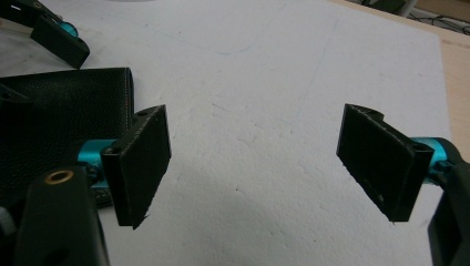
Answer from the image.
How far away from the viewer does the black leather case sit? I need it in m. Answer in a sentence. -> The black leather case sits about 0.160 meters away.
